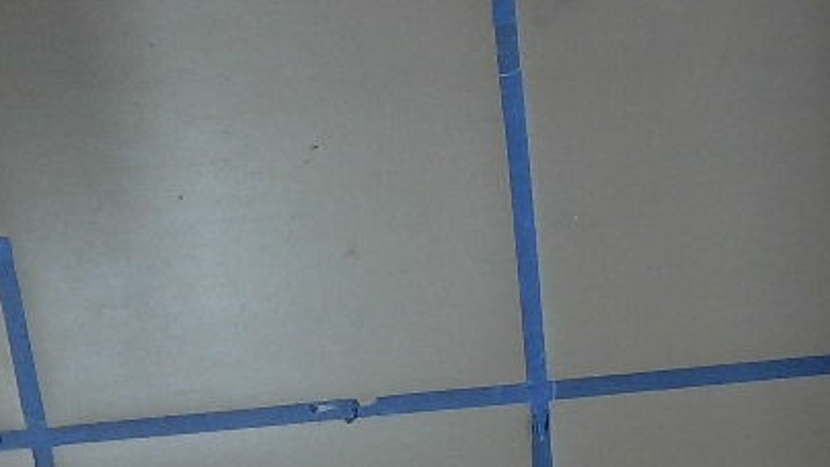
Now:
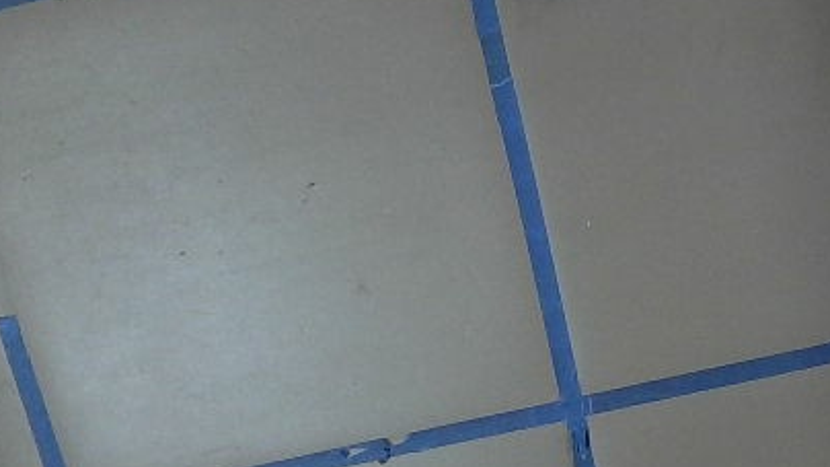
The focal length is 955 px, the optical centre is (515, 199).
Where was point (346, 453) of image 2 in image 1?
[314, 409]
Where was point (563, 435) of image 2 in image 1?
[525, 416]
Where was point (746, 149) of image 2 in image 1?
[733, 165]
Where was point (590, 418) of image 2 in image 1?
[553, 403]
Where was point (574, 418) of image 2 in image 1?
[537, 401]
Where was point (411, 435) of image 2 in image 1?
[380, 399]
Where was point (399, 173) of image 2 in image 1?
[401, 147]
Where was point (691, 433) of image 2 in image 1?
[646, 428]
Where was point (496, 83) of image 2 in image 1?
[504, 72]
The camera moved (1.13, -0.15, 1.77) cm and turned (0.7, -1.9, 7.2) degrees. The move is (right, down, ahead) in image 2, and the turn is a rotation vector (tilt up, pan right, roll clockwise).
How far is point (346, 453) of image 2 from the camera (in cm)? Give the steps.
Match in image 1: (314, 409)
Lens distortion: small
With the camera's turn undone = (314, 409) rotated by (-0.7, 1.9, -7.2) degrees = (375, 441)
Disparity in x = 375 − 346 = 29 px
Pixels from centre = 375 − 515 = -140 px
Depth = (focal length × move right − pixels from centre × move ahead) / disparity = (955 × 1.13 − (-140) × 1.77) / 29 = (1079.15 − (-247.8)) / 29 = 1326.95 / 29 = 45.8 cm
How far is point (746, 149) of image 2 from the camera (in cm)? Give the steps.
Match in image 1: (733, 165)
Lens distortion: small
With the camera's turn undone = (733, 165) rotated by (-0.7, 1.9, -7.2) degrees = (761, 147)
Disparity in x = 761 − 746 = 15 px
Pixels from centre = 761 − 515 = 246 px
Depth = (focal length × move right − pixels from centre × move ahead) / disparity = (955 × 1.13 − 246 × 1.77) / 15 = (1079.15 − 435.42) / 15 = 643.73 / 15 = 42.9 cm
